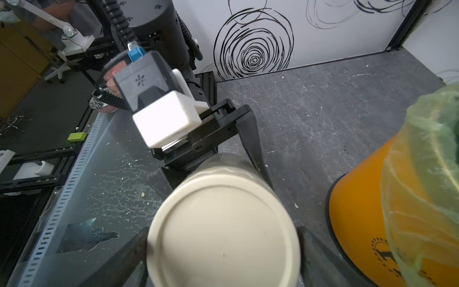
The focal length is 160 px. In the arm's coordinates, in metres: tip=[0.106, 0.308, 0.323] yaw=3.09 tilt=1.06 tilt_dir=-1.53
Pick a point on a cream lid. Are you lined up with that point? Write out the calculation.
Cream lid: pixel (223, 218)
Spot straight below the gripper: (225, 234)
Offset right in the picture ≈ 0.002 m
Offset up in the picture ≈ 0.004 m
Picture right, in the arm's axes = (cos(yaw), sin(yaw)) = (cos(3.09), sin(3.09)) = (-0.999, 0.052)
Picture up, in the arm's axes = (-sin(yaw), cos(yaw)) = (-0.052, -0.999)
Move = offset right * picture right + offset up * picture up = 0.002 * (-0.999, 0.052) + 0.004 * (-0.052, -0.999) = (-0.002, -0.004) m
Goal = tip + move = (0.106, 0.308) + (-0.002, -0.004) = (0.104, 0.304) m
Length of the move = sqrt((-0.002)^2 + (-0.004)^2) = 0.004 m
Lined up (within 0.02 m)? 0.004 < 0.02, so yes
